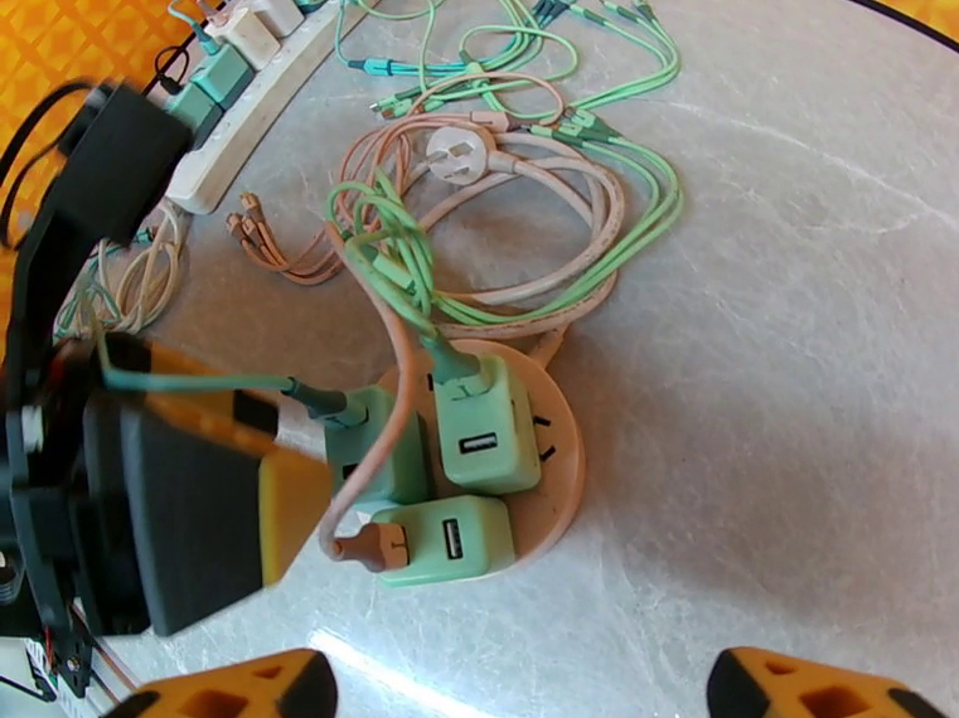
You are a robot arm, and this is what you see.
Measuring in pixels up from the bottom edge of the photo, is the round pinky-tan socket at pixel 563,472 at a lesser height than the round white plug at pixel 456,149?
yes

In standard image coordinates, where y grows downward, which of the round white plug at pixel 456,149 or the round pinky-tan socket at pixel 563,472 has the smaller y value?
the round white plug

